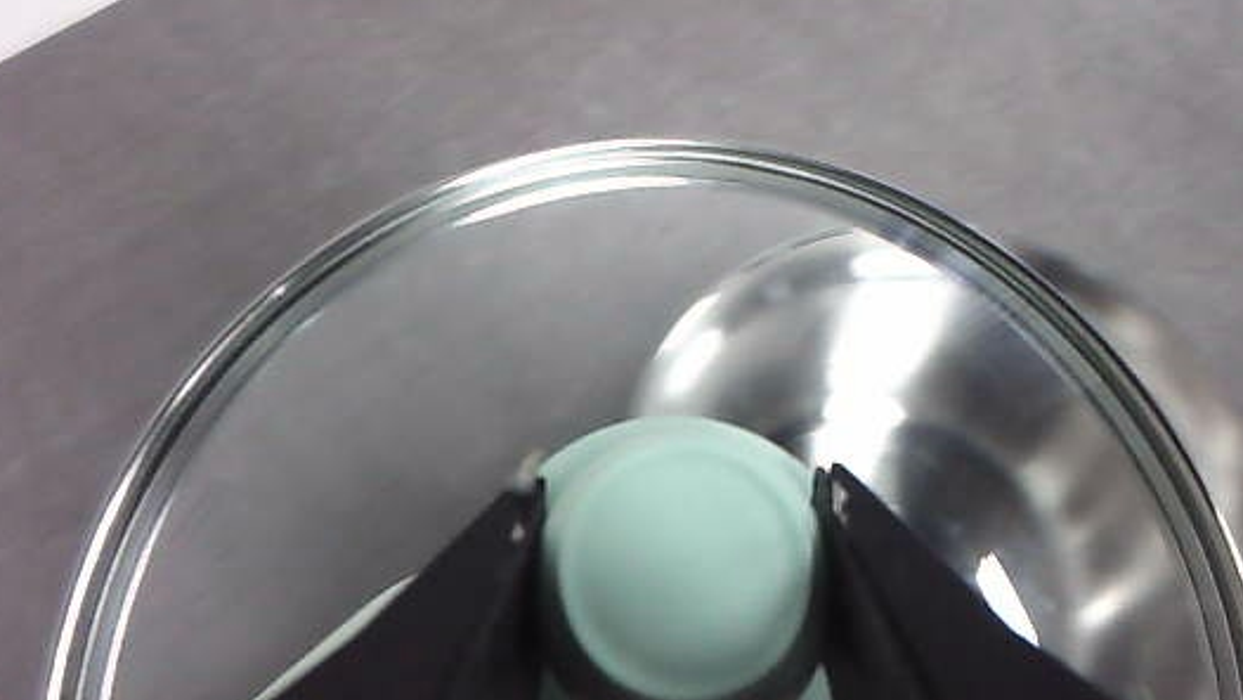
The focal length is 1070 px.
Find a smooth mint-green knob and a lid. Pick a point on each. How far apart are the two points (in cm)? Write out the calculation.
Smooth mint-green knob: at (681, 523), depth: about 10.7 cm
Lid: at (1007, 405), depth: about 16.6 cm
Gap across the image: about 5.0 cm
Depth gap = 16.6 - 10.7 = 5.9 cm
Straight-line distance = sqrt(gap across the image^2 + depth gap^2) = sqrt(5.0^2 + 5.9^2) = 7.7 cm
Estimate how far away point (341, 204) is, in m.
0.48
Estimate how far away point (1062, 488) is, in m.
0.16
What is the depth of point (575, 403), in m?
0.17
